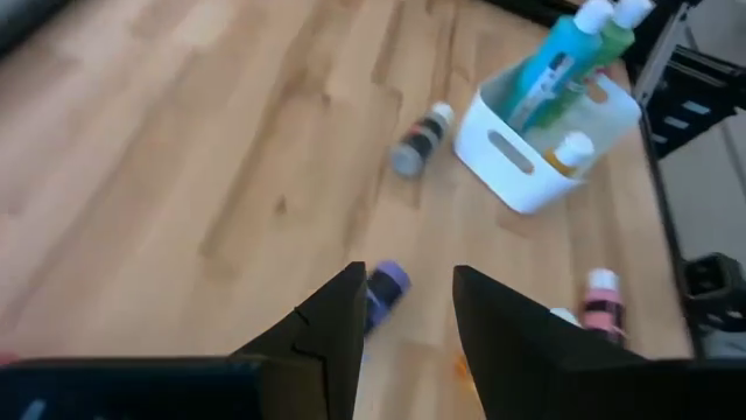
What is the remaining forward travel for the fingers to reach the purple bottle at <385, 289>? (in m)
Looks like 0.165m.
